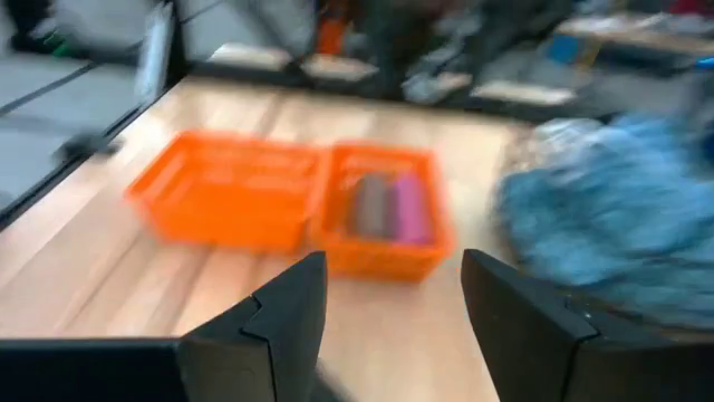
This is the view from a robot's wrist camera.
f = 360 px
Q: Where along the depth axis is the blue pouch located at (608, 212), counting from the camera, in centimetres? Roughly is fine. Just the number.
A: 34
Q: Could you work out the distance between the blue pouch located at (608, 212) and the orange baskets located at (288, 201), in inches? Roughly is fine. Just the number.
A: 13
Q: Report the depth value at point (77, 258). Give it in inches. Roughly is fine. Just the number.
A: 12
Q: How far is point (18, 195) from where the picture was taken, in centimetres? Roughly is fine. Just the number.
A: 35
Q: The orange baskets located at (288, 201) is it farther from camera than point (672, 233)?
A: Yep
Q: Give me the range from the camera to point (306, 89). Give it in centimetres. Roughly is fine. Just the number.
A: 63
